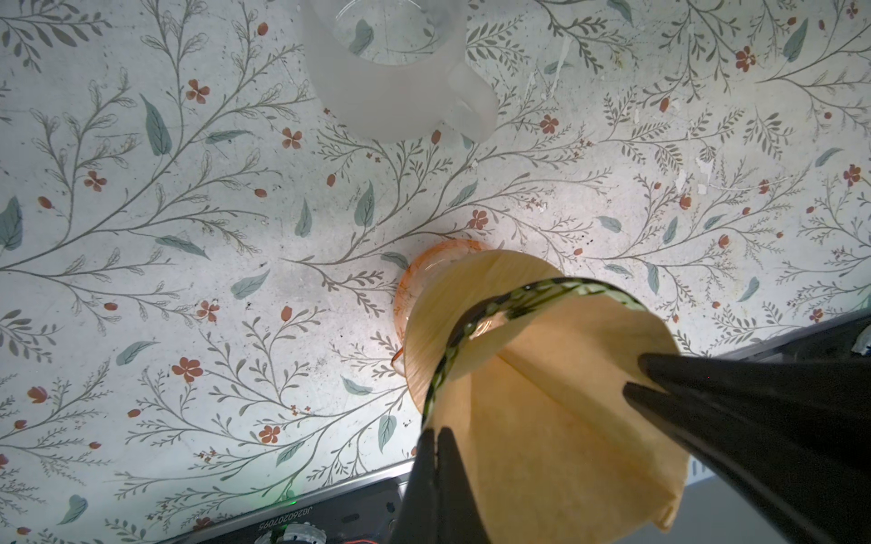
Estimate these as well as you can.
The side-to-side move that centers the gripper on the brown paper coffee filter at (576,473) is 57 mm right.
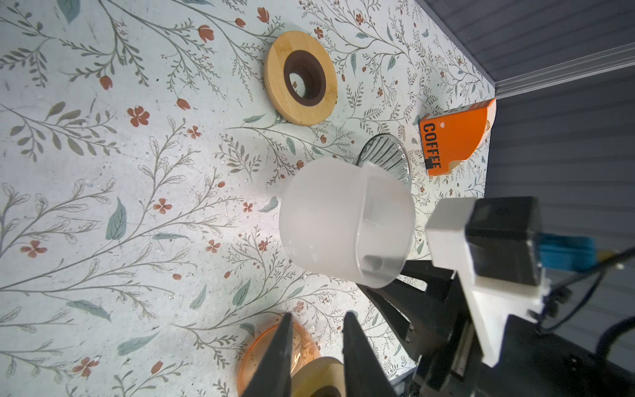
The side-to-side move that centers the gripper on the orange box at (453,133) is 259 mm right.
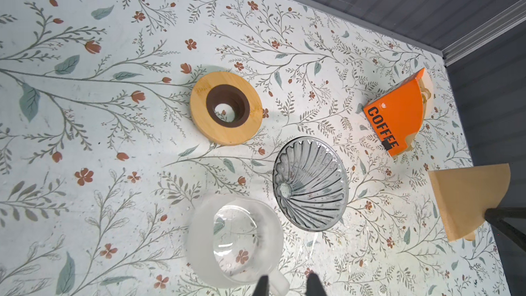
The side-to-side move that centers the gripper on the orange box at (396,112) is 208 mm right.
